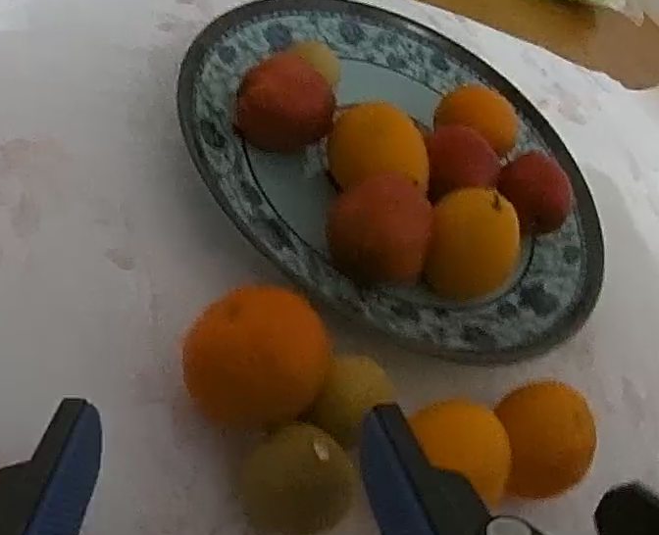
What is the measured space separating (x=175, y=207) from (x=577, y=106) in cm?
26.1

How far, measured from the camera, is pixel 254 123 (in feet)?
0.611

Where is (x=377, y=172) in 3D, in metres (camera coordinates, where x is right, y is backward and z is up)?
(0.014, -0.175, 0.027)

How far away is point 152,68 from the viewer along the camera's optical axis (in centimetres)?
21.2

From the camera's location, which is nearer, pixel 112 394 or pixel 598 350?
pixel 112 394

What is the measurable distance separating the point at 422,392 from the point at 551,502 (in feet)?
0.194

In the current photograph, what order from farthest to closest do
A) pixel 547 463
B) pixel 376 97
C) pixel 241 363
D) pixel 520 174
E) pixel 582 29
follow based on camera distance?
pixel 582 29
pixel 376 97
pixel 520 174
pixel 547 463
pixel 241 363

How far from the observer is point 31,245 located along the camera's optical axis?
6.01 inches

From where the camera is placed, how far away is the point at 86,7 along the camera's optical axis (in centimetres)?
22.2

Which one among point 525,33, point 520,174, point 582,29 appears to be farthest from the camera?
point 582,29

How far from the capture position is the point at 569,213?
222 millimetres

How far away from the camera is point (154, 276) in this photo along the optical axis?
164 millimetres

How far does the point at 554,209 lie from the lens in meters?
0.215

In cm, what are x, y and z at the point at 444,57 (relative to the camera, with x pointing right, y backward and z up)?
(5.7, -27.2, 9.9)

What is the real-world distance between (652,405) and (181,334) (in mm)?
190

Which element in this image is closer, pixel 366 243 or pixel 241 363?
pixel 241 363

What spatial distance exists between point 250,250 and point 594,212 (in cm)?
15.1

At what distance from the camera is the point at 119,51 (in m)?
0.211

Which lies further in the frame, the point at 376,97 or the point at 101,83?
the point at 376,97

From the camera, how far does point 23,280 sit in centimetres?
14.6

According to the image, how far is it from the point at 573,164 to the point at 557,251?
50 millimetres

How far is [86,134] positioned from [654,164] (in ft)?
1.062

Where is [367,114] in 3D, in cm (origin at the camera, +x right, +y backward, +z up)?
(1.3, -18.9, 4.9)
